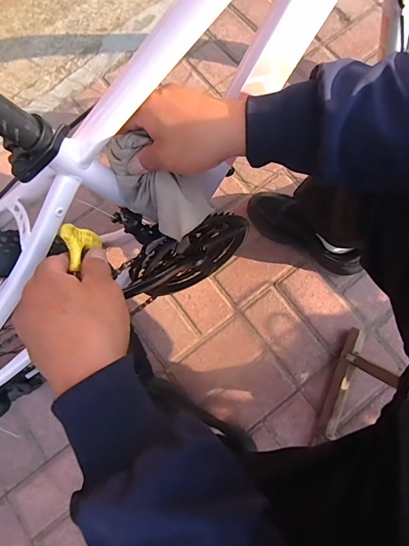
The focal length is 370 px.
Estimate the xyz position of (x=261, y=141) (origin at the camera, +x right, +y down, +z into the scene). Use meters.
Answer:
(0.051, -0.118, 0.332)

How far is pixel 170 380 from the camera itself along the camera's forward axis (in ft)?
2.627

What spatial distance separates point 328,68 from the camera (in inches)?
11.88

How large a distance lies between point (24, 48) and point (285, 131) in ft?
3.220

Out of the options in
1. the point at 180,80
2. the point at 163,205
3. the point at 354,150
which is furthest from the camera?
the point at 180,80

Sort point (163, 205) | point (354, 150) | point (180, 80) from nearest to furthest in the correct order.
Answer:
point (354, 150) → point (163, 205) → point (180, 80)

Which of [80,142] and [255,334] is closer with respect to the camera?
[80,142]

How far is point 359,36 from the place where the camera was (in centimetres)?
95.7

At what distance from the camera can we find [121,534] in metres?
0.224

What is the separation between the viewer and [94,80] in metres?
0.939

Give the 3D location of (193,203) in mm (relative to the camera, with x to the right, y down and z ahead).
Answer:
(-12, -75, 397)

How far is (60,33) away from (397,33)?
86.1cm

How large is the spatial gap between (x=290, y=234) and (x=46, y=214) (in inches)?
21.78

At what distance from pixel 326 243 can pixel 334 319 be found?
18.3 centimetres

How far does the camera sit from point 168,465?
0.753 feet

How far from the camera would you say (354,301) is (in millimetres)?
836

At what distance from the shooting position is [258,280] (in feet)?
2.782

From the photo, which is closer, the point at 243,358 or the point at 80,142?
the point at 80,142

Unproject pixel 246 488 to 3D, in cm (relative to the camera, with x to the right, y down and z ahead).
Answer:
(3.0, 15.7, 28.6)

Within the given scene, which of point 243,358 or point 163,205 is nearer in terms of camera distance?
point 163,205

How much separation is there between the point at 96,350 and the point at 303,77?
36.43 inches

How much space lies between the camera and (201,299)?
0.838 m

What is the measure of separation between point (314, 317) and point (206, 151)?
58.1 cm
